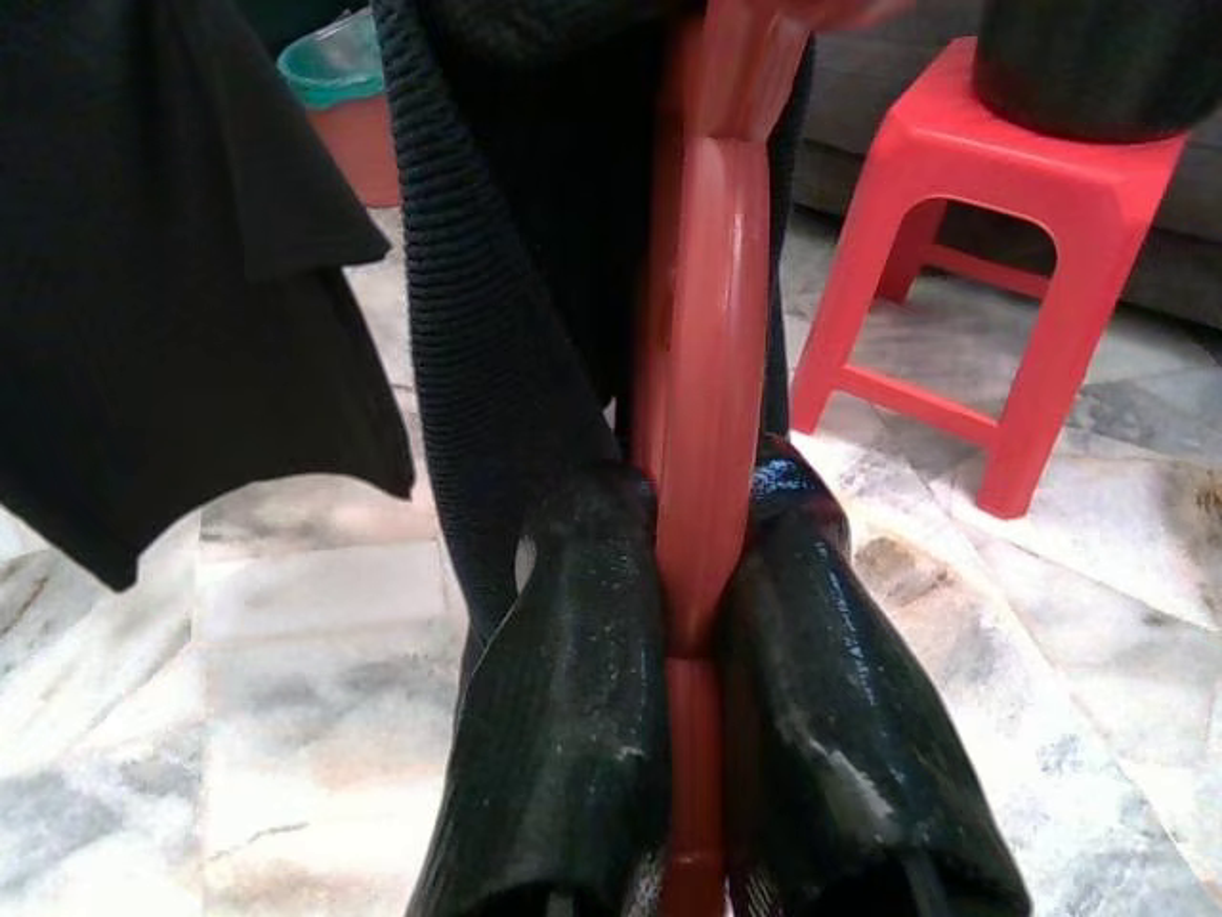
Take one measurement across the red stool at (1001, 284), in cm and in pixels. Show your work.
True span ≈ 30.4 cm
Opposite edges: (847, 217), (1105, 329)
Span in the image = √((1105 − 847)² + (329 − 217)²) = 281 px
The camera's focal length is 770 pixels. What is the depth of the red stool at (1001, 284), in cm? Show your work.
Distance from the camera = focal length × true span / span in the image = 770 × 30.4 / 281 = 83.3 cm
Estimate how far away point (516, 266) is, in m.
0.09
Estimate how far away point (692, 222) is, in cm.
6.9
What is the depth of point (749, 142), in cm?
6.8
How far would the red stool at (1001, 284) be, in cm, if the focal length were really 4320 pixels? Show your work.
Distance from the camera = focal length × true span / span in the image = 4320 × 30.4 / 281 = 467.4 cm
